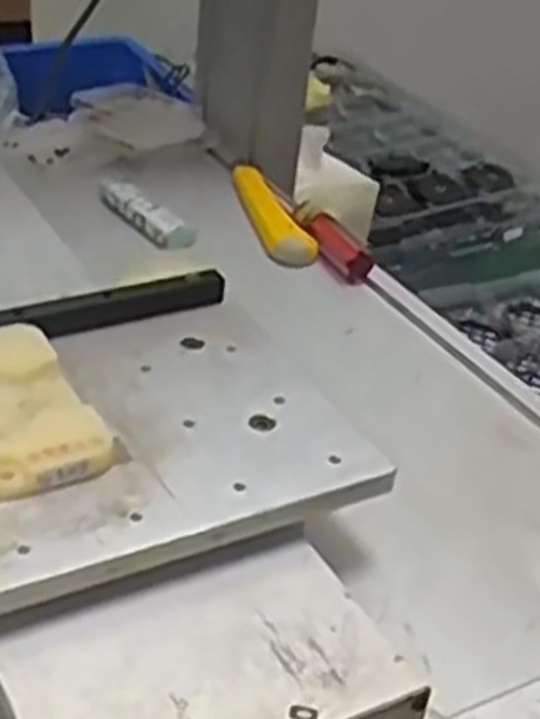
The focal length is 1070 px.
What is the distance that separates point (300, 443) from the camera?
1.305ft

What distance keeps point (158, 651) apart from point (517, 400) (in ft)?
0.79

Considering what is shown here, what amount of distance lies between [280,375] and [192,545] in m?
0.11

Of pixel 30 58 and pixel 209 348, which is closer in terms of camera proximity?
pixel 209 348

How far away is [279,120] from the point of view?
2.217ft

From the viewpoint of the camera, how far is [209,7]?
2.281 ft

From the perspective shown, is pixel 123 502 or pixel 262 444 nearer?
pixel 123 502

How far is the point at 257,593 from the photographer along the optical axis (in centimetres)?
35.5

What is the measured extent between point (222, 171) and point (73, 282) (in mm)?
208

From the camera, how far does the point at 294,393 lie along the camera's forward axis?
424mm

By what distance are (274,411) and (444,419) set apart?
0.346ft

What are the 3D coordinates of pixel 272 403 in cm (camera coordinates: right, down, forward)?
(0.1, 1.7, 41.6)

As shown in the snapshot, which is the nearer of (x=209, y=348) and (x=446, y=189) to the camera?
(x=209, y=348)

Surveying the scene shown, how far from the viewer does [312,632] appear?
0.34 metres

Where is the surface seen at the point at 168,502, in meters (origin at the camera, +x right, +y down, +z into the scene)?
(-0.035, 0.049, 0.360)

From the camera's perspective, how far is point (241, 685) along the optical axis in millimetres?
322

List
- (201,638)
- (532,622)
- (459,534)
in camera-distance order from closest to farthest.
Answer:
(201,638) < (532,622) < (459,534)

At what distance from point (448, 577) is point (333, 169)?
1.464ft

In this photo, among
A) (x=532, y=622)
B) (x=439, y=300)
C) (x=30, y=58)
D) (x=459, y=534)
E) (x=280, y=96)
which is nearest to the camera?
(x=532, y=622)

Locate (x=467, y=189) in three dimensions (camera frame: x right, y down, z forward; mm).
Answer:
(172, -148, 955)

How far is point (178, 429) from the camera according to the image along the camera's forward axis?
39.8 cm

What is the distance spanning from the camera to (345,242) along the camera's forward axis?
0.59 metres

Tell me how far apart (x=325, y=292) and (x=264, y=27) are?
0.19 metres
